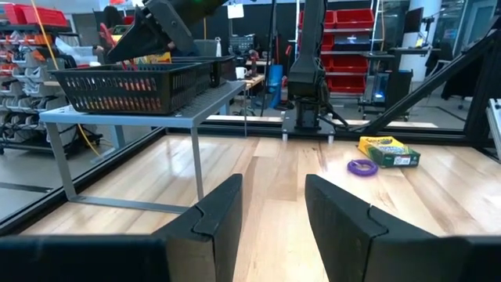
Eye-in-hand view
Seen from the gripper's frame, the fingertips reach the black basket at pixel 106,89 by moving 181 millimetres left, 14 millimetres up and 201 millimetres forward.
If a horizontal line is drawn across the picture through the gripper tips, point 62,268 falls below it.
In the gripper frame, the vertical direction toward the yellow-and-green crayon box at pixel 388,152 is down.
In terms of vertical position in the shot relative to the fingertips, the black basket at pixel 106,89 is further up.
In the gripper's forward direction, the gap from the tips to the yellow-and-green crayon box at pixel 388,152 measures 341 millimetres.
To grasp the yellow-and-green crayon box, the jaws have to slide right.
